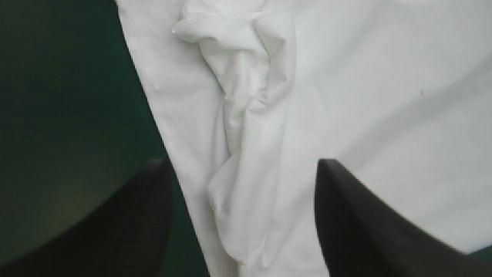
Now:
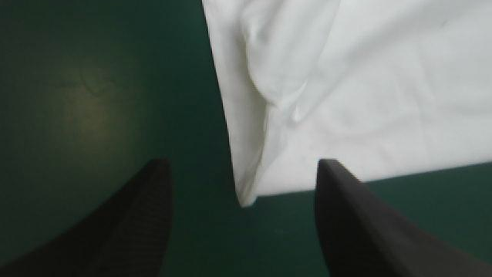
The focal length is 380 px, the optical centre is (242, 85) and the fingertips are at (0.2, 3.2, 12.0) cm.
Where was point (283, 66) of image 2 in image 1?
[245, 230]
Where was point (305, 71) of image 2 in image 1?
[263, 228]
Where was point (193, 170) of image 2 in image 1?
out of view
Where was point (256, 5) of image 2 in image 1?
[218, 178]
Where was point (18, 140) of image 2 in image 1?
out of view
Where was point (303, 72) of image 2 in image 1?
[262, 230]
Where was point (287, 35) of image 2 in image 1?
[243, 205]
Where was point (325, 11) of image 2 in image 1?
[269, 177]
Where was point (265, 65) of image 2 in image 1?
[231, 232]
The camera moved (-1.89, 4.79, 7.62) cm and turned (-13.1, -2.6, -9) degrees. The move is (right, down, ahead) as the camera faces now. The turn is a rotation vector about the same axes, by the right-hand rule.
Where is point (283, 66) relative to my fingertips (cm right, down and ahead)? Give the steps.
Same point in image 1: (245, 230)
Lens distortion: small
With the camera's turn undone = (245, 230) rotated by (13.1, 2.6, 9) degrees = (247, 137)
Shift in y = 137 - 66 = 71 px
Pixels from centre = 137 - 85 = 52 px
Depth = (focal length * move down - pixels from centre * move ahead) / shift = (380 * 4.79 - 52 * 7.62) / 71 = (1820.2 - 396.24) / 71 = 1423.96 / 71 = 20.1 cm
Right of the camera = (x - centre x) * depth / focal length = (283 - 242) * 20.1 / 380 = 2.2 cm
Down from the camera = (y - centre y) * depth / focal length = (66 - 85) * 20.1 / 380 = -1.0 cm
From the fingertips = (right, down, depth) - fingertips = (2.2, -1.0, 20.1) - (0.2, 3.2, 12.0) = (2.0, -4.2, 8.1) cm
Between the fingers? no
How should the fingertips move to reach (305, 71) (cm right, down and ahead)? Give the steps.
Same point in image 1: (263, 228)
Lens distortion: small
With the camera's turn undone = (263, 228) rotated by (13.1, 2.6, 9) degrees = (264, 138)
Shift in y = 138 - 71 = 67 px
Pixels from centre = 138 - 85 = 53 px
Depth = (focal length * move down - pixels from centre * move ahead) / shift = (380 * 4.79 - 53 * 7.62) / 67 = (1820.2 - 403.86) / 67 = 1416.34 / 67 = 21.1 cm
Right of the camera = (x - centre x) * depth / focal length = (305 - 242) * 21.1 / 380 = 3.5 cm
Down from the camera = (y - centre y) * depth / focal length = (71 - 85) * 21.1 / 380 = -0.8 cm
From the fingertips = (right, down, depth) - fingertips = (3.5, -0.8, 21.1) - (0.2, 3.2, 12.0) = (3.3, -4.0, 9.1) cm
Between the fingers? no
